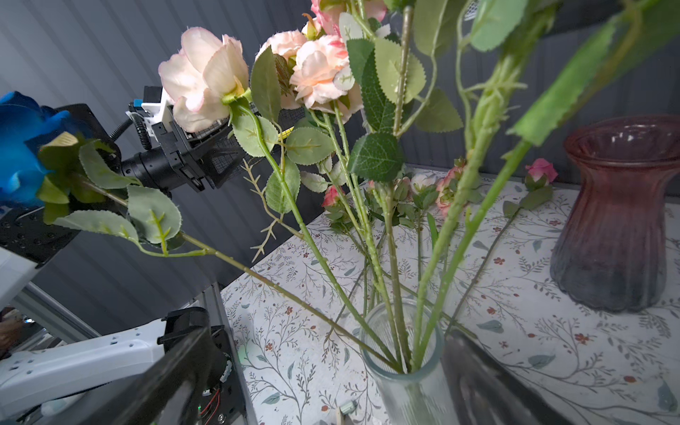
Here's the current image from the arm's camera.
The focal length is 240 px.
For a vector drawn from the dark purple vase to the pink fabric rose seen at (204, 73) in image coordinates, does its horizontal component point right or left?
1: left
2: right
=> 1
With col = 1 - int(2 * x / width), which index would the dark purple vase get, column 1 or column 0?
1: column 0
2: column 1
=> 1
Suppose the gripper picks items starting from the bottom of the frame and working up. Which of the pink fabric rose seen at (204, 73) or the dark purple vase does it pick first?
1: the pink fabric rose
2: the dark purple vase
=> 2
From the viewpoint of someone looking out from the camera, is the pink fabric rose seen at (204, 73) on their left or right?
1: right
2: left
=> 2
